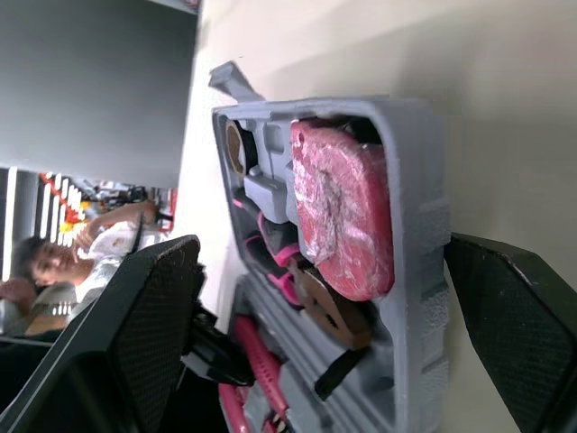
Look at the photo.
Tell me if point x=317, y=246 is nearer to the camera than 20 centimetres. Yes.
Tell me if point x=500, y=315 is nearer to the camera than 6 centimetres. No.
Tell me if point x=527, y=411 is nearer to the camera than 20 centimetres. Yes.
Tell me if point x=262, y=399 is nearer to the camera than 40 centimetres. Yes.
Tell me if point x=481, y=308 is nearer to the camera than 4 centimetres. No.
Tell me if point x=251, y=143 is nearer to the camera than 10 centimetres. No.
